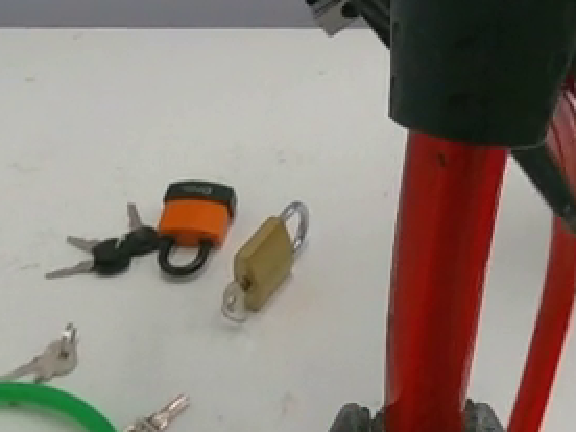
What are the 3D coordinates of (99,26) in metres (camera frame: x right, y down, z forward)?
(-0.171, -0.174, 0.833)

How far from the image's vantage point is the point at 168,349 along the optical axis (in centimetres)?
50.4

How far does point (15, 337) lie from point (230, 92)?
0.271 metres

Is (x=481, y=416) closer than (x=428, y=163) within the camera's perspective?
No

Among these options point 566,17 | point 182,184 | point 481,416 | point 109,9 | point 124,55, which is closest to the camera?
point 566,17

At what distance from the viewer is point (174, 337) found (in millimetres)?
512

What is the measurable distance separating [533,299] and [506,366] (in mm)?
58

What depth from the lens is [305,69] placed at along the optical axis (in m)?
0.715

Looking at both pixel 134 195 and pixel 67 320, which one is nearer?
pixel 67 320

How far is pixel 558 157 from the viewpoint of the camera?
17.0 cm

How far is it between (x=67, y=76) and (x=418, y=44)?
2.207ft

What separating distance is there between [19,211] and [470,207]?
1.808ft

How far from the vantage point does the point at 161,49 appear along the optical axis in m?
0.754

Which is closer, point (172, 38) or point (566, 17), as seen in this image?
point (566, 17)

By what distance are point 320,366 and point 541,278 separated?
15.7 centimetres

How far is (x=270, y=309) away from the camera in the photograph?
519 mm

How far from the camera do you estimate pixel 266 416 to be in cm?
46.1

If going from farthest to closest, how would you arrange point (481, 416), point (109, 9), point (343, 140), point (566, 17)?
point (109, 9), point (343, 140), point (481, 416), point (566, 17)

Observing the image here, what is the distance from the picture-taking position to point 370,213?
57.6 cm

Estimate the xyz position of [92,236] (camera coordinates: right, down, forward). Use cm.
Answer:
(-12.9, 1.6, 58.4)

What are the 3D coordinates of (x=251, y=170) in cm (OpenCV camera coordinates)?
(-2.5, -3.2, 62.2)

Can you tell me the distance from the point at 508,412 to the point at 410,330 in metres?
0.362

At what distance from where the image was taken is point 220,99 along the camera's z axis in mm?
690
